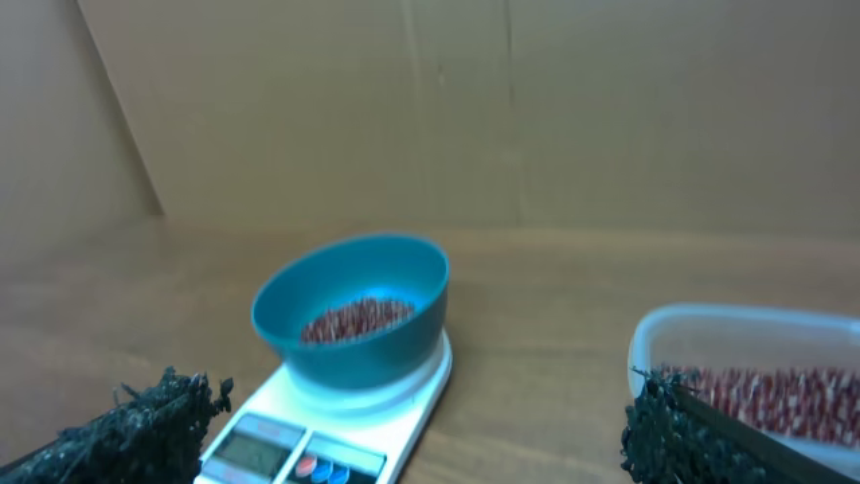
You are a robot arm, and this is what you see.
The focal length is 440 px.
The fingertips would draw level with the scale seen at (317, 434) after a forward move of 16.9 centimetres.
The remaining forward travel before the fingers are even with the blue bowl seen at (390, 264) is 32.0 centimetres.
Seen from the wrist camera, the scale seen at (317, 434) is offset from the fingertips by 8.4 centimetres to the left.
The left-right offset of the blue bowl seen at (390, 264) with respect to the end effector is 3.8 centimetres to the left.
To point right at the scale seen at (317, 434), the image-frame shift for the gripper is down.
